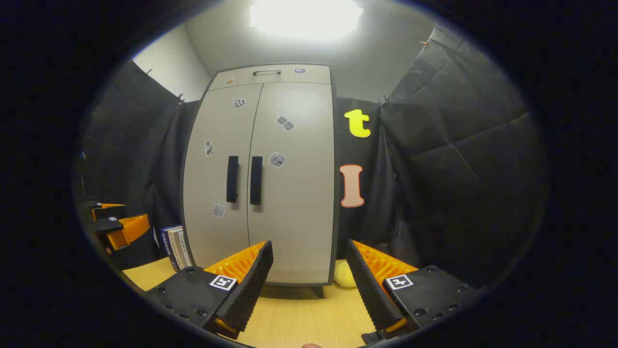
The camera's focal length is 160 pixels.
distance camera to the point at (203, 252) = 40 centimetres
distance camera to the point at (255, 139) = 44 centimetres
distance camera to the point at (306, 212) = 43 centimetres
